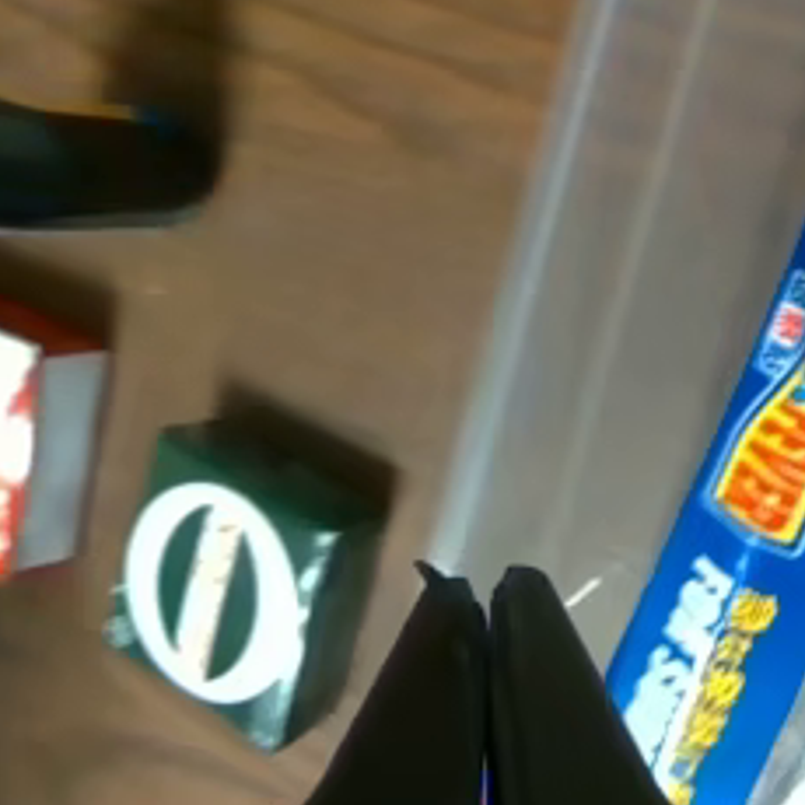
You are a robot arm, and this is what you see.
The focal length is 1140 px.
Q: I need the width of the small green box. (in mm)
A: 65 millimeters
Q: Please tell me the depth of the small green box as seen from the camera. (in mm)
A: 283 millimeters
